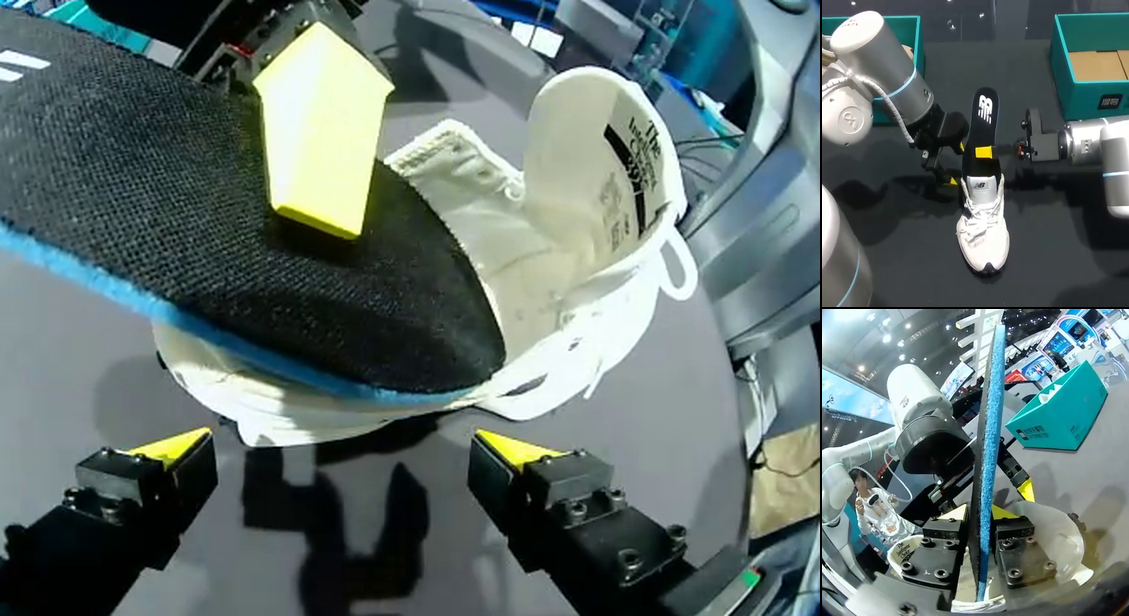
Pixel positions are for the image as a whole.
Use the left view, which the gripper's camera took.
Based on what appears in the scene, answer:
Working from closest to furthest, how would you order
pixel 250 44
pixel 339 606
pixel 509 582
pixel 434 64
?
1. pixel 250 44
2. pixel 339 606
3. pixel 509 582
4. pixel 434 64

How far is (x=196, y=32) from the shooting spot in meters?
0.088

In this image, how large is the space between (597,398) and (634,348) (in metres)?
0.061

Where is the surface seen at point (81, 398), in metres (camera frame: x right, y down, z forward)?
(-0.210, 0.060, 0.151)

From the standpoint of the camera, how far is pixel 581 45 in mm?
2334

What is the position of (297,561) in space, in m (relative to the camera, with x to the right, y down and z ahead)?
(-0.055, 0.137, 0.148)

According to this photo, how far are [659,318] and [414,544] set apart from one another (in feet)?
0.874

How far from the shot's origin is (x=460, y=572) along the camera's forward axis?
16.1 cm

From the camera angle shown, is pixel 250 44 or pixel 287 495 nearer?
pixel 250 44

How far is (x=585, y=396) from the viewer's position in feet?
0.631

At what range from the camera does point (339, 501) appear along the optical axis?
0.167m

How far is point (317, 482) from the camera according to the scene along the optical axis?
0.554 feet

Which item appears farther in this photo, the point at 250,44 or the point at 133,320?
the point at 133,320

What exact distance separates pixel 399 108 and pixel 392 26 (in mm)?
244

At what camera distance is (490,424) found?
0.654 feet

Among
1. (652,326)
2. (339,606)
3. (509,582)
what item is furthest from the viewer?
(652,326)

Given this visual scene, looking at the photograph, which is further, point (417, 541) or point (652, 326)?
point (652, 326)

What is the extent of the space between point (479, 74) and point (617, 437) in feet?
1.341

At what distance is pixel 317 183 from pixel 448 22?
588 millimetres

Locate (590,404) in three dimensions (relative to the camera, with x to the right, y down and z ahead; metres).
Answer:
(0.125, 0.065, 0.215)

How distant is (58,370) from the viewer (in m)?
0.151

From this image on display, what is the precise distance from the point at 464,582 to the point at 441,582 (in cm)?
1.4

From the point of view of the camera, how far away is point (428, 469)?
0.600ft
